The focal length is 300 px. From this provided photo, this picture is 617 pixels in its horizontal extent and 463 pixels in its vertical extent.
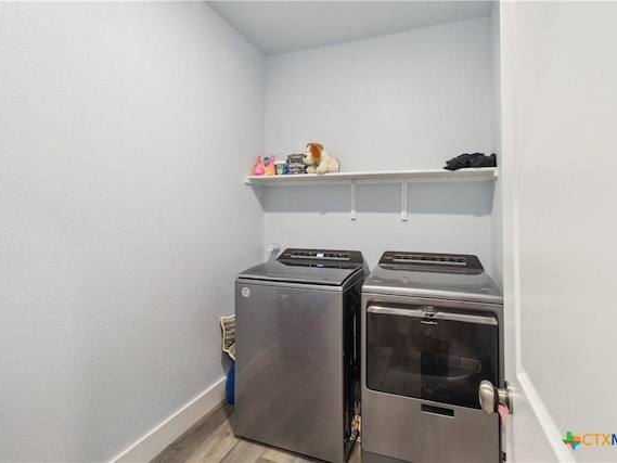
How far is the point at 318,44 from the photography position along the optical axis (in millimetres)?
2426

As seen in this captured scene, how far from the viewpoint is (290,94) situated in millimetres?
2562

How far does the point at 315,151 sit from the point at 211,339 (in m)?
1.51

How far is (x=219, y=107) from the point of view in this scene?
2069mm

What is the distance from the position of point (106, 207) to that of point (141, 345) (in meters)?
0.71

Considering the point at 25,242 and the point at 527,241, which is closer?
the point at 527,241

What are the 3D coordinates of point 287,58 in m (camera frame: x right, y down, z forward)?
(-0.18, -1.48, 2.56)

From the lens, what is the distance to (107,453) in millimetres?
1366

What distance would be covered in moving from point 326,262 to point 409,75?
1514 millimetres

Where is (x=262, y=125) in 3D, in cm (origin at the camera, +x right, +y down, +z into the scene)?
(-40, -92, 260)

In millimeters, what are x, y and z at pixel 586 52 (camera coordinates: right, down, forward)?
(309, -199, 336)

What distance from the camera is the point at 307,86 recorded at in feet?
8.21

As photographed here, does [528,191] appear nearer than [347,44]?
Yes

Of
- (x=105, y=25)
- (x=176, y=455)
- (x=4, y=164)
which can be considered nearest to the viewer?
(x=4, y=164)

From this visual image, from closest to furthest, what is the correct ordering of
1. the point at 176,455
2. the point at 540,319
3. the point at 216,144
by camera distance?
the point at 540,319 < the point at 176,455 < the point at 216,144

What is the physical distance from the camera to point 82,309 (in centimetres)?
127

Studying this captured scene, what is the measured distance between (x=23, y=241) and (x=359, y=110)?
215 cm

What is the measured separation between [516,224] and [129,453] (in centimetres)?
189

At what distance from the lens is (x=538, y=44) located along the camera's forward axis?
1.59 ft

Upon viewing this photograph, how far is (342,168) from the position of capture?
242 centimetres

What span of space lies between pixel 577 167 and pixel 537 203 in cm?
16

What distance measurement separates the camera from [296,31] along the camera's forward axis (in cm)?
225

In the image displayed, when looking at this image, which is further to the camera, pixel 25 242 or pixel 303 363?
pixel 303 363
